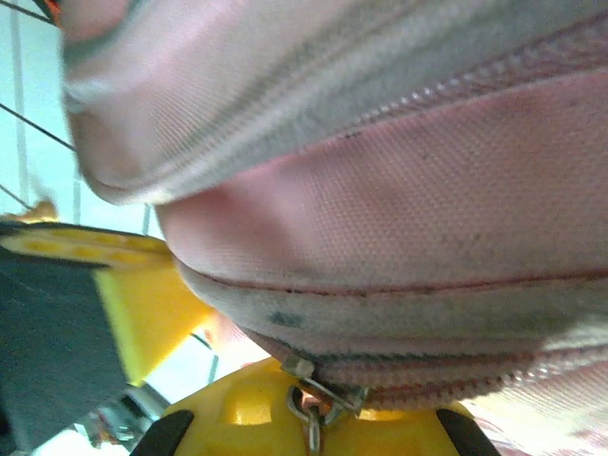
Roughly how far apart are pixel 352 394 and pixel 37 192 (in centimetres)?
45.2

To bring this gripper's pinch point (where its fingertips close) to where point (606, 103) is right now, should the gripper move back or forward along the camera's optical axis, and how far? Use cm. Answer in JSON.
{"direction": "back", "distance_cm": 3.5}

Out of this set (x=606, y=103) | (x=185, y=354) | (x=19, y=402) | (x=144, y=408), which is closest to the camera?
(x=606, y=103)

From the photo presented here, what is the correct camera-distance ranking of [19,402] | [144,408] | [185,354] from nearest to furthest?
[19,402] < [185,354] < [144,408]

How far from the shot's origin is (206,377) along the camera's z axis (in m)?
0.329

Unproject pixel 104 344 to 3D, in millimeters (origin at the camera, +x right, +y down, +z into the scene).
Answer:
(-53, 30, 99)

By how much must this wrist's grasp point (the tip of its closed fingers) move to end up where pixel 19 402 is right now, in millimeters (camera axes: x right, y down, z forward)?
(-73, 8, 0)

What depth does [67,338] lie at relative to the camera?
9.6cm

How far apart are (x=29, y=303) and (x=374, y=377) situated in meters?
0.084

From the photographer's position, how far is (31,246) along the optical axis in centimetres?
9.8

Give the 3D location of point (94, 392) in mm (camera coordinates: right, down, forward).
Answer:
(-56, 43, 99)

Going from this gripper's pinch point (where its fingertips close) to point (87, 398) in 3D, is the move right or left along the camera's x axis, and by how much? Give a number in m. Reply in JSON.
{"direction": "left", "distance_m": 0.060}

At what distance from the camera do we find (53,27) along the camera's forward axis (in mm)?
316

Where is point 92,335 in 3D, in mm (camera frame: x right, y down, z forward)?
(-55, 27, 98)

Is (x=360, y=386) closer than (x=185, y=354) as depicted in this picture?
Yes

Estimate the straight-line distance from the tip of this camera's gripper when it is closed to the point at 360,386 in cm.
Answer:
2.4

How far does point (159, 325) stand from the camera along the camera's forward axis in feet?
0.349

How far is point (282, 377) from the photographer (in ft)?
0.247

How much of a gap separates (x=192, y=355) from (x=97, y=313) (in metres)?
0.253

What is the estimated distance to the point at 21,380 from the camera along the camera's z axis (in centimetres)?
9.3

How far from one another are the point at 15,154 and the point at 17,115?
46mm

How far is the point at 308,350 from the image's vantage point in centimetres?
7.6

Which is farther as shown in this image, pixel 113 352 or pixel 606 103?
pixel 113 352

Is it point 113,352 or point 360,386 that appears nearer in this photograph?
point 360,386

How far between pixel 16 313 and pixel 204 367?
254 mm

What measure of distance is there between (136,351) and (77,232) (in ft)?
0.137

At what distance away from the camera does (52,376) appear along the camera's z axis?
9.6cm
